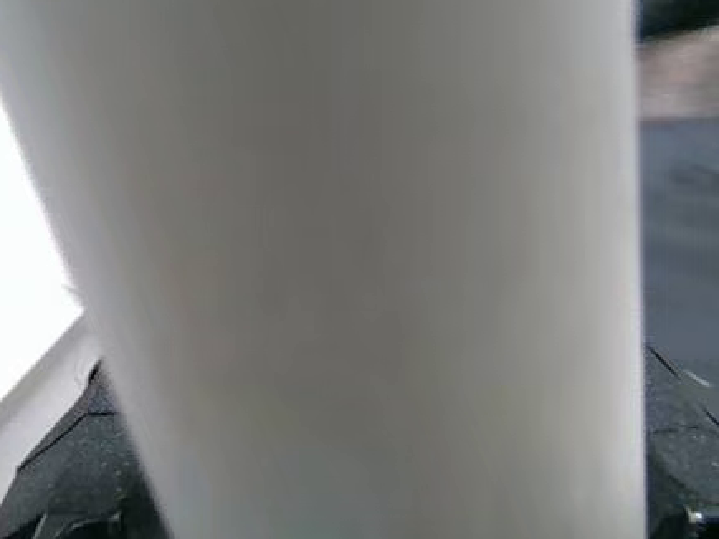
Prompt: How far is point column 680, row 511 from me, looking through this camera?
A: 47 cm
B: 13 cm
C: 6 cm
D: 24 cm
Response: C

Prompt: How far is point column 180, row 298 from me, looking through this camera?
A: 5 cm
B: 7 cm
Response: A

Prompt: How far is point column 101, row 528 from me, looking through this camera?
A: 2 cm
B: 3 cm
C: 1 cm
D: 6 cm
Response: D

Prompt: How far is point column 704, row 460 from me, looking through this camera?
A: 1 cm
B: 2 cm
C: 3 cm
D: 7 cm
Response: D

Prompt: How far is point column 156, row 511 from me, looking through this camera?
A: 6 cm
B: 12 cm
C: 3 cm
D: 2 cm
Response: A

Prompt: How far is point column 362, row 278 from me, looking through this camera?
A: 5 cm
B: 3 cm
Response: A

Prompt: How far into the scene is point column 432, row 250, counting from the camera?
A: 3 cm
B: 5 cm
C: 2 cm
Response: B

